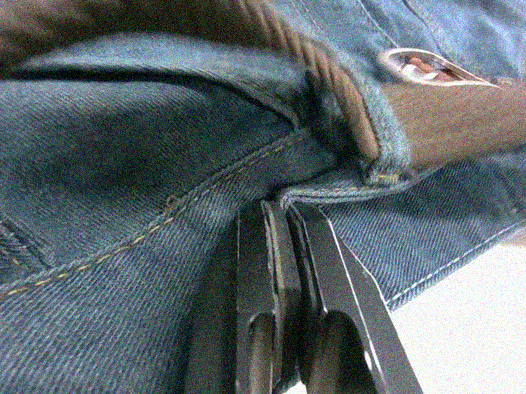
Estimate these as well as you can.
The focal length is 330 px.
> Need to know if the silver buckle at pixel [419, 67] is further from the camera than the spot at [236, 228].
yes
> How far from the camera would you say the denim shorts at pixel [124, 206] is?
roughly 8.4 centimetres
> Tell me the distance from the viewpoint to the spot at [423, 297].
roughly 10.0 centimetres
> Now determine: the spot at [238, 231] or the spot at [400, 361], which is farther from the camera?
the spot at [238, 231]
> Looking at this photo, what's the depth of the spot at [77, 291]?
roughly 7.4 centimetres
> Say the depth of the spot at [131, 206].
roughly 8.5 centimetres
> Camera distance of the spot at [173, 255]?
roughly 8.5 centimetres
